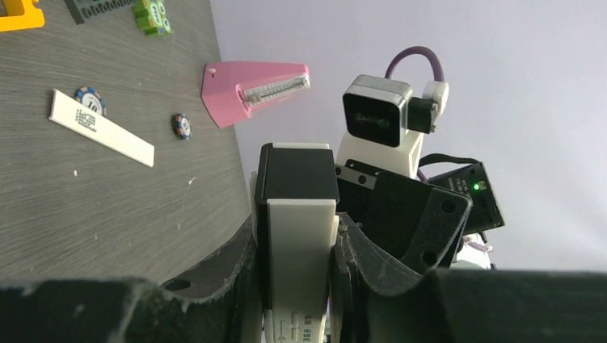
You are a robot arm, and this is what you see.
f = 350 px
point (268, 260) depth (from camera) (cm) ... 10.6
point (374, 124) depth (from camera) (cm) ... 23.7
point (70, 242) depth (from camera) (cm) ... 29.9
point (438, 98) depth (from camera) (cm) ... 22.5
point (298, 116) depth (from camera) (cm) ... 84.2
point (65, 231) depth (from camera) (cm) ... 29.5
